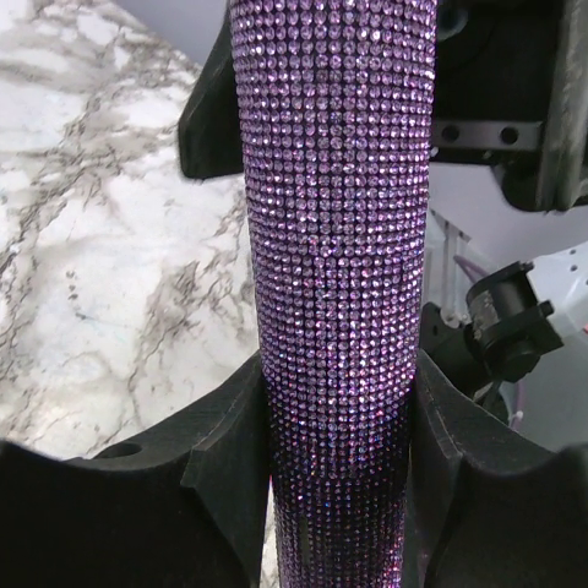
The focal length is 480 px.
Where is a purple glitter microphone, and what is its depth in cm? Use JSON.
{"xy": [333, 74], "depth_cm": 8.3}
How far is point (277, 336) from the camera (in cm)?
10.5
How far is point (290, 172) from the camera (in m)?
0.090
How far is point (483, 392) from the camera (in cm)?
51.1
